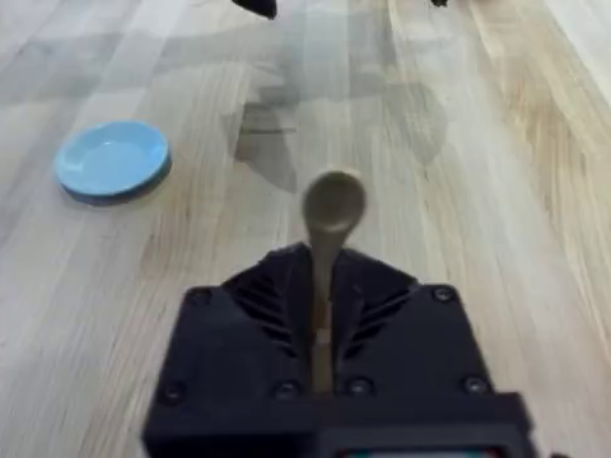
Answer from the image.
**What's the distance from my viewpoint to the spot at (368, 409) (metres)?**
~0.099 metres

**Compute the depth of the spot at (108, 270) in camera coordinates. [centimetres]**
~29.6 centimetres

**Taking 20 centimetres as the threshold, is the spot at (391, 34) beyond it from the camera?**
Yep

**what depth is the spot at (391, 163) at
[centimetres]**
~35.7 centimetres

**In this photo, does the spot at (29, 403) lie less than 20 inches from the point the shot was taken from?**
Yep

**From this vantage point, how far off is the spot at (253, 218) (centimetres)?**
~32.2 centimetres

